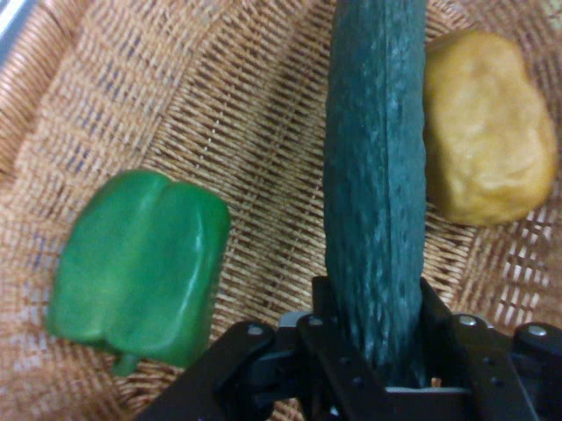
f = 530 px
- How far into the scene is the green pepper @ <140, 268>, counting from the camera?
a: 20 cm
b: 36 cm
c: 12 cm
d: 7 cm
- a
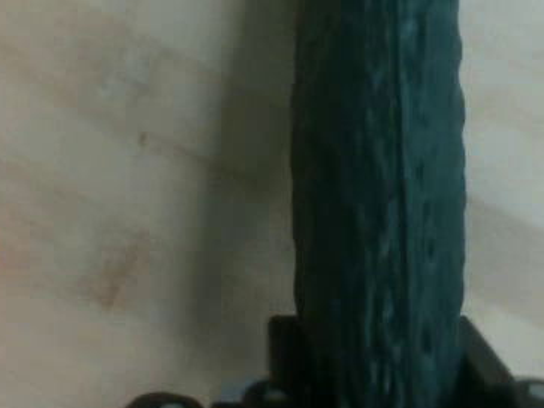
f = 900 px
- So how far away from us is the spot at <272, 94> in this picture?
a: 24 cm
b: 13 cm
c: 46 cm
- a
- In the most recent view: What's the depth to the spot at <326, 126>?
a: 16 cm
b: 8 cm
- a
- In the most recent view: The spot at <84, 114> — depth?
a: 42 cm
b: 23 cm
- b
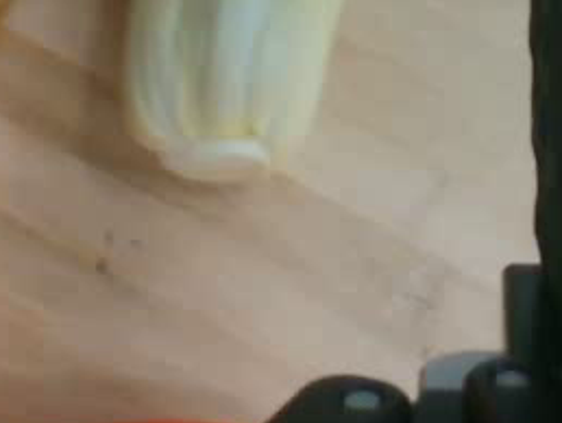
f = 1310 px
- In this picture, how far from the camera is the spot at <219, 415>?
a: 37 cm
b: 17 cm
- a
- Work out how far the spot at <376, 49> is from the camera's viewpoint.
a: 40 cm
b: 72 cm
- a
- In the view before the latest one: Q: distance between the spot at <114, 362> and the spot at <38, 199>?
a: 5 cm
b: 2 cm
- a
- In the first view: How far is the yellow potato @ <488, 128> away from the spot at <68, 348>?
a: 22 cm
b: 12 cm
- a
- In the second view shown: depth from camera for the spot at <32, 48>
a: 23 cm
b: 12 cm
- a
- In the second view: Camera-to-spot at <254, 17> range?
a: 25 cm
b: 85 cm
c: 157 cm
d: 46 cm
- a
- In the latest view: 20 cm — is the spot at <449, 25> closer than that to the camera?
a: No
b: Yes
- a
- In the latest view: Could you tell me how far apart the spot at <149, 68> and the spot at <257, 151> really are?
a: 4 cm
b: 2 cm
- a
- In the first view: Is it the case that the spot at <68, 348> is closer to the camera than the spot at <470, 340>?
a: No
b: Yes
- a
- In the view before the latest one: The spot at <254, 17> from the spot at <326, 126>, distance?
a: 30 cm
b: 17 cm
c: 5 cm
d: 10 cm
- d
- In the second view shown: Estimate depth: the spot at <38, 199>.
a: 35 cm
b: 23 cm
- b
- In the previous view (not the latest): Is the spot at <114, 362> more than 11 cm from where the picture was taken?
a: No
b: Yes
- b
